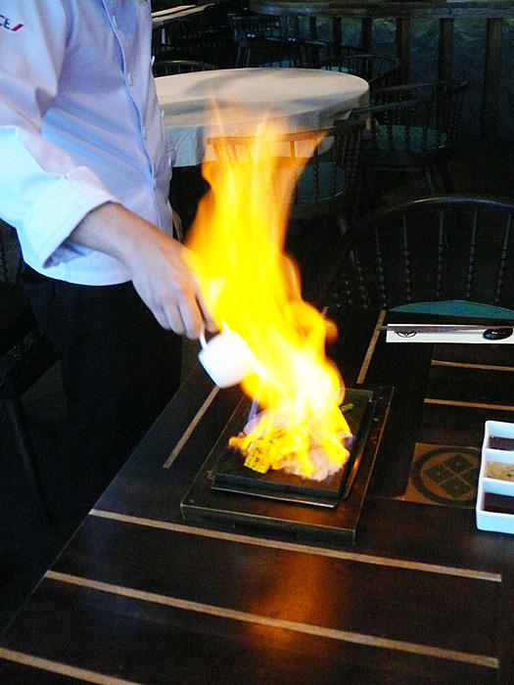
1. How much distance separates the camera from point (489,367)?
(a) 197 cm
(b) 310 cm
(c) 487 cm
(a) 197 cm
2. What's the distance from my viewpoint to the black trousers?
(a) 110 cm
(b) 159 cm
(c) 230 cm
(c) 230 cm
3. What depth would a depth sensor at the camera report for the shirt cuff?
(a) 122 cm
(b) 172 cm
(b) 172 cm
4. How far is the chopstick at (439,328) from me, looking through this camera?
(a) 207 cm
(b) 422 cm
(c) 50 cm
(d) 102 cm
(a) 207 cm
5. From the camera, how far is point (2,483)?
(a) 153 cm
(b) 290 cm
(b) 290 cm
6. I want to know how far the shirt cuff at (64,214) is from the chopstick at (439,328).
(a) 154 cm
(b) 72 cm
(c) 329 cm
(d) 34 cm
(b) 72 cm
